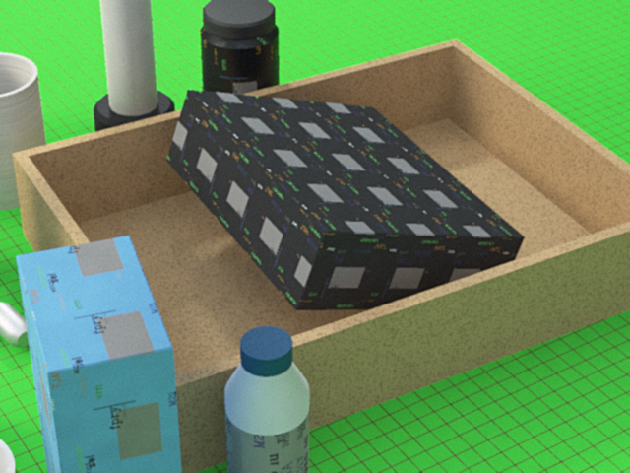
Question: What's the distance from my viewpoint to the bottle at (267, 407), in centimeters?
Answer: 77.4

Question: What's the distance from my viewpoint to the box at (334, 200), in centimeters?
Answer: 91.6

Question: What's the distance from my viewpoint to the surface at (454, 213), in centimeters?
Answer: 96.4

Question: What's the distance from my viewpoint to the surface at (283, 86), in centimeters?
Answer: 111.2

